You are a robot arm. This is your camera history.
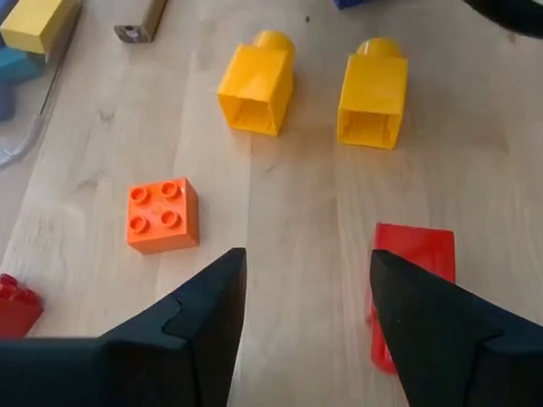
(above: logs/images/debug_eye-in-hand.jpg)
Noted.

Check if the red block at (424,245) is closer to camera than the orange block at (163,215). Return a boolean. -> true
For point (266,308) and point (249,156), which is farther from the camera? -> point (249,156)
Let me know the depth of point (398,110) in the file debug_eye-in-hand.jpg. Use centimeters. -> approximately 17.8 centimeters
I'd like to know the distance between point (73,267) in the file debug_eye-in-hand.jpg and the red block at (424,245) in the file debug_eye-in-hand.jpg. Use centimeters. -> approximately 17.8 centimeters
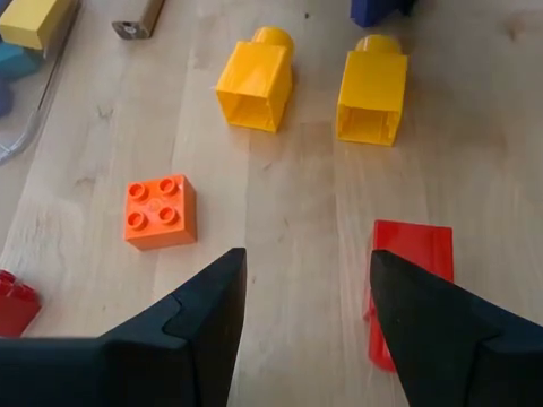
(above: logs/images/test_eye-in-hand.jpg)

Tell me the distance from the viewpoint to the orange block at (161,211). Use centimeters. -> approximately 18.1 centimeters
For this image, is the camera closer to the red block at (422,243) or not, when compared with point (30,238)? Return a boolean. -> true
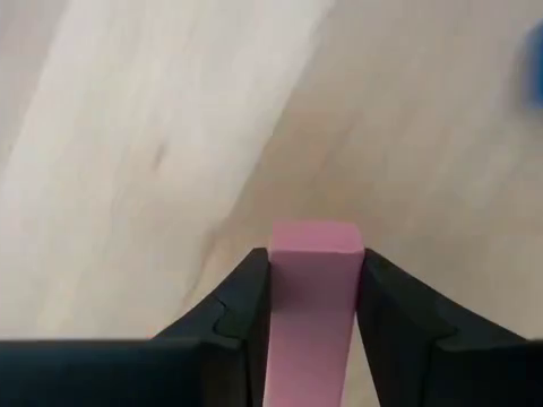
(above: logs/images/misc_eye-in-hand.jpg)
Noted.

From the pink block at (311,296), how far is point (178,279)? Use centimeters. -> approximately 8.2 centimeters
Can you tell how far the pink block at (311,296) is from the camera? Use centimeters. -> approximately 9.7 centimeters
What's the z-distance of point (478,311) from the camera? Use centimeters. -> approximately 16.2 centimeters
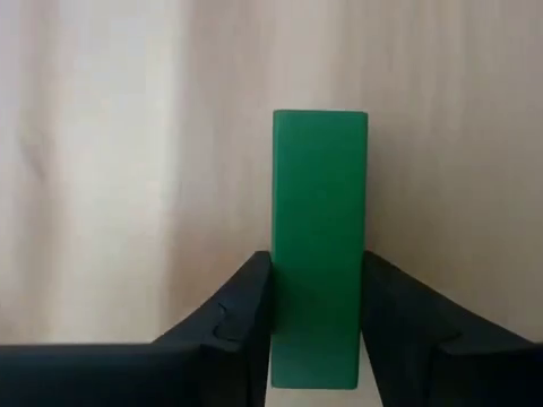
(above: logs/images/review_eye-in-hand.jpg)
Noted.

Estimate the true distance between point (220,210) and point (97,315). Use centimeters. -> approximately 5.3 centimeters
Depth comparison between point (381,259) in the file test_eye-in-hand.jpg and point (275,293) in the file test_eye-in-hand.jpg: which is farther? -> point (275,293) in the file test_eye-in-hand.jpg
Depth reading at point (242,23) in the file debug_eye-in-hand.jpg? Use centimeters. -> approximately 26.4 centimeters
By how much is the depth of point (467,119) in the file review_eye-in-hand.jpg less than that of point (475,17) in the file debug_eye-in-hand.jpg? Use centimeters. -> 12.7 centimeters
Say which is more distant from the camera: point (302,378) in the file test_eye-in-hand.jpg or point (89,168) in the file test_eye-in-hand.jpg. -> point (89,168) in the file test_eye-in-hand.jpg
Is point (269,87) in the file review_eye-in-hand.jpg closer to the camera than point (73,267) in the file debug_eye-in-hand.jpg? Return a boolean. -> true
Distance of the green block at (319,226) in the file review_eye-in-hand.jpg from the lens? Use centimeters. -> approximately 9.3 centimeters
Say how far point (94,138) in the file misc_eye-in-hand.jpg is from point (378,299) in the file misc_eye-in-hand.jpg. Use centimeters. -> approximately 12.7 centimeters
